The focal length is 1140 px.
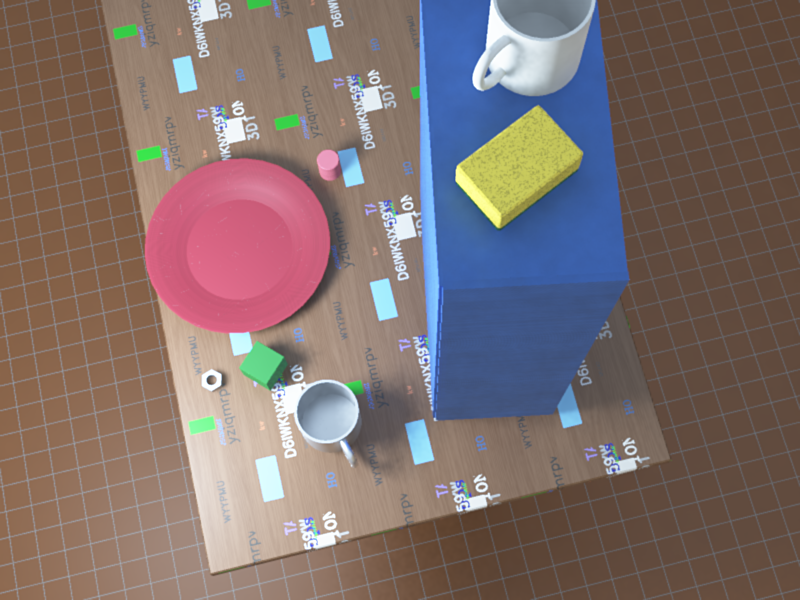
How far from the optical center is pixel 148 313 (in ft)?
7.437

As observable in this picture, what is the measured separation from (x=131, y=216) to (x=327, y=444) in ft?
3.280

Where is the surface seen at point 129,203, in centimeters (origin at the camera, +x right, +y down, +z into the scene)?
(-55.2, -19.7, 233.5)

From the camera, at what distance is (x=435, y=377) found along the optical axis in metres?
1.344

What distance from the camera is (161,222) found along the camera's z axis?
1.657 m

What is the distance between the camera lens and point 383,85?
5.692 feet

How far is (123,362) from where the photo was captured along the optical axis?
223.9 cm

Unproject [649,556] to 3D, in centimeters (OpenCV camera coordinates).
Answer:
(46.1, 47.4, 211.4)

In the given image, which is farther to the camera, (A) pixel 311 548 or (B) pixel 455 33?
(A) pixel 311 548

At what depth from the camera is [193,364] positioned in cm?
161.6

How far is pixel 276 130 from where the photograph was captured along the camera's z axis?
1717 millimetres

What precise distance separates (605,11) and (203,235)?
1181 millimetres

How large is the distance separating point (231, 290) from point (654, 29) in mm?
1241

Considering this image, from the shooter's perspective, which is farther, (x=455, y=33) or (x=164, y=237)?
(x=164, y=237)

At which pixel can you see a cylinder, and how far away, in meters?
(329, 165), 1.653 meters

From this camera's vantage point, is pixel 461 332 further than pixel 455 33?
Yes

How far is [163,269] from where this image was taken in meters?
1.640

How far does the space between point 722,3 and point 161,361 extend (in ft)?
4.572
